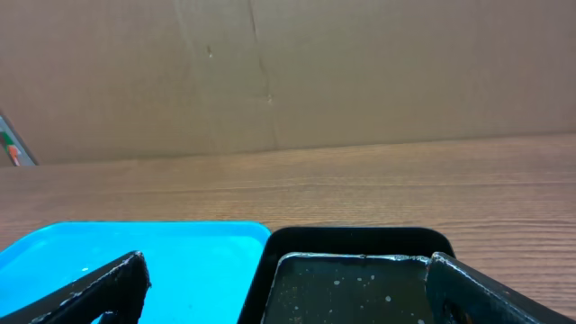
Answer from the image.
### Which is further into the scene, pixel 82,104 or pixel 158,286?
Pixel 82,104

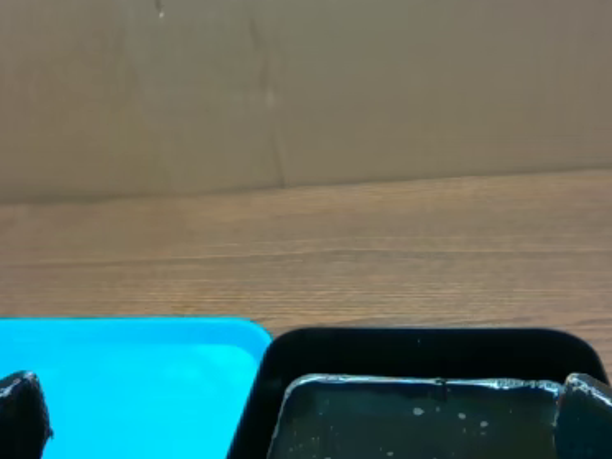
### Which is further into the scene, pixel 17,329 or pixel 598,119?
Pixel 598,119

